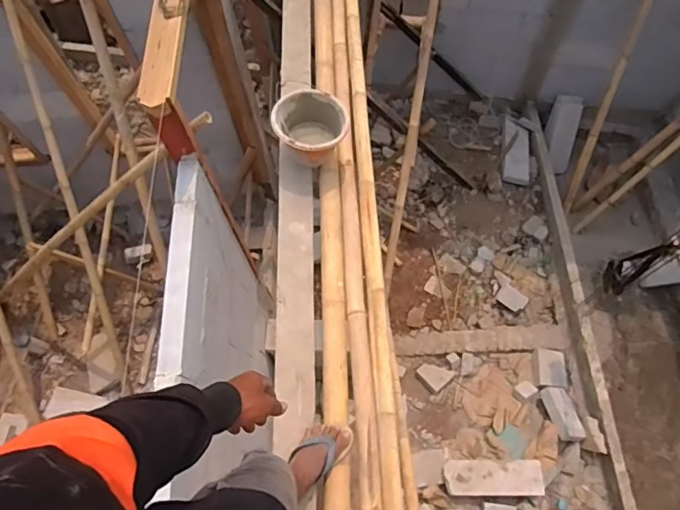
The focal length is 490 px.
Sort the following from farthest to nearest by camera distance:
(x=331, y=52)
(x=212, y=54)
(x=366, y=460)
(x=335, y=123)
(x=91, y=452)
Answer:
(x=212, y=54) → (x=331, y=52) → (x=335, y=123) → (x=366, y=460) → (x=91, y=452)

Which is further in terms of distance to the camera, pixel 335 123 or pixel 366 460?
pixel 335 123

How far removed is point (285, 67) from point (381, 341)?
1109 millimetres

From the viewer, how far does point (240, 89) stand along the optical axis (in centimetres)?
270.2

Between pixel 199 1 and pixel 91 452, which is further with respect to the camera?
pixel 199 1

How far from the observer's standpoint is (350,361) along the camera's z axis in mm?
1453

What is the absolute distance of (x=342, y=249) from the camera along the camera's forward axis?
1613 millimetres

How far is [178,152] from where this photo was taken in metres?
1.723

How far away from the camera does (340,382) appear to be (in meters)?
1.426

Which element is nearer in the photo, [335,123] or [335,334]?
[335,334]

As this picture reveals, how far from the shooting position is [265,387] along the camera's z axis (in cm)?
68.4

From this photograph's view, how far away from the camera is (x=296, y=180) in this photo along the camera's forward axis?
1.631 meters

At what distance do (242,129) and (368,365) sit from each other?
6.038 ft

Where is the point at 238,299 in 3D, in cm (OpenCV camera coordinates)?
(-47.3, 20.6, 229.0)

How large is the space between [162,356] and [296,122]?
868mm

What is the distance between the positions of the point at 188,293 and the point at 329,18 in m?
1.241

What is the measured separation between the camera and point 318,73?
186.5cm

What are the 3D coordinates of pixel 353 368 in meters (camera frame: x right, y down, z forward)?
(0.039, 0.331, 1.435)

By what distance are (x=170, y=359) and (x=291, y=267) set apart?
18.05 inches

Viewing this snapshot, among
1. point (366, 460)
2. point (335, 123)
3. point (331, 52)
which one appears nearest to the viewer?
point (366, 460)

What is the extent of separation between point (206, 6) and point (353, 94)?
2.709ft

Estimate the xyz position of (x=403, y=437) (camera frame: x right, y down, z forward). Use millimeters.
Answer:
(302, 864, 2337)

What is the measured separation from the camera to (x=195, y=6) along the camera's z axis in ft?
6.926
